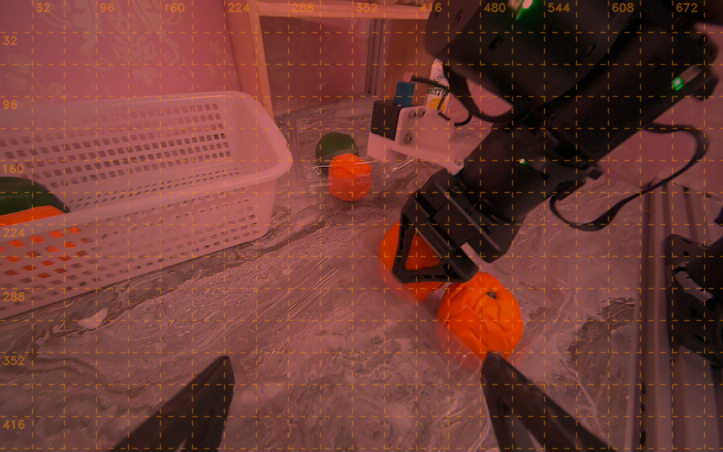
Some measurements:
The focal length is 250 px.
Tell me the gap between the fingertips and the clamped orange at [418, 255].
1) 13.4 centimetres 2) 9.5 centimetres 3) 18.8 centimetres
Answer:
1
